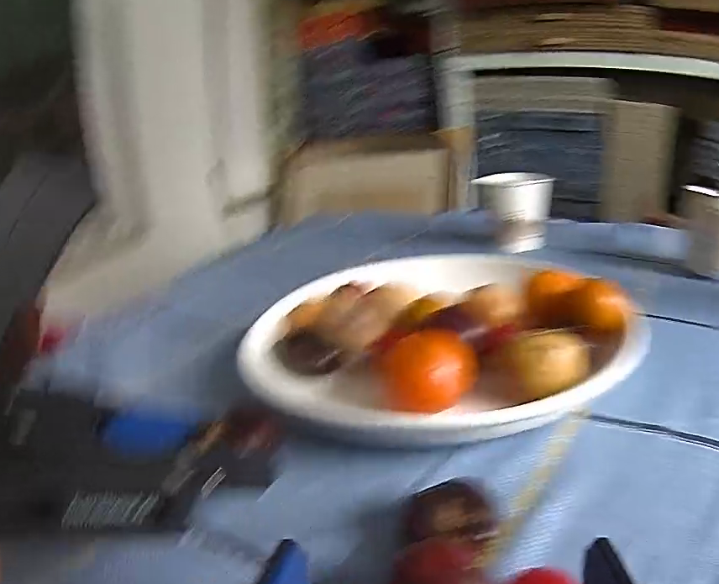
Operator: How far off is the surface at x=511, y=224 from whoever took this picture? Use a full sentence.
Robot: From the viewpoint of this photo, the surface at x=511, y=224 is 22.1 in away.
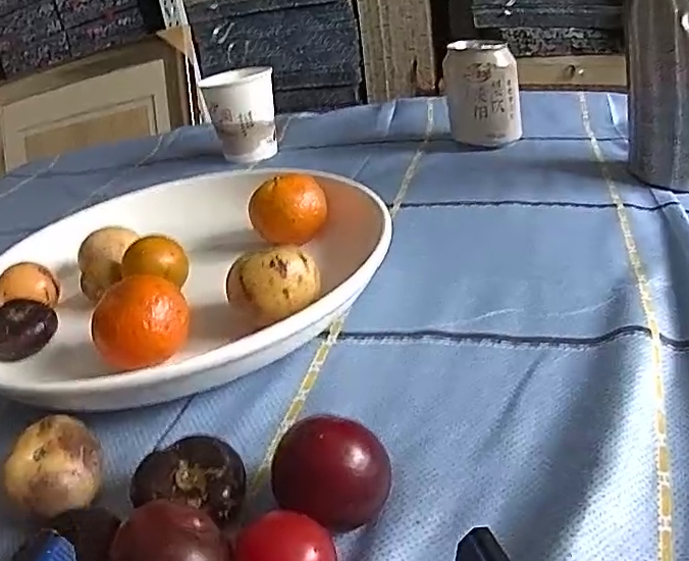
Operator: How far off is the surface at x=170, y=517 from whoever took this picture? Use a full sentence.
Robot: From the viewpoint of this photo, the surface at x=170, y=517 is 6.6 in away.
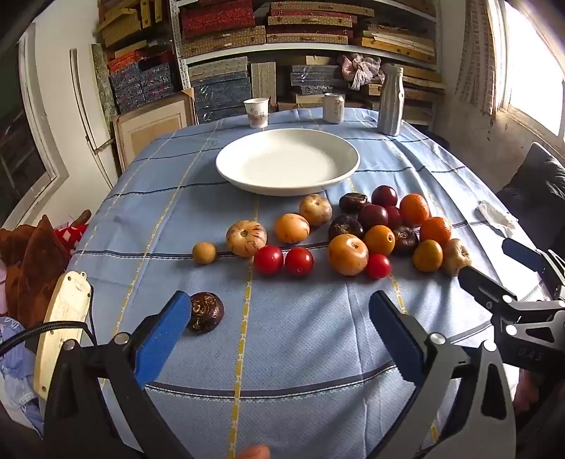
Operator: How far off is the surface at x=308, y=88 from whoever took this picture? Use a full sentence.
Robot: From the viewpoint of this photo, the surface at x=308, y=88 is 47.0 in away.
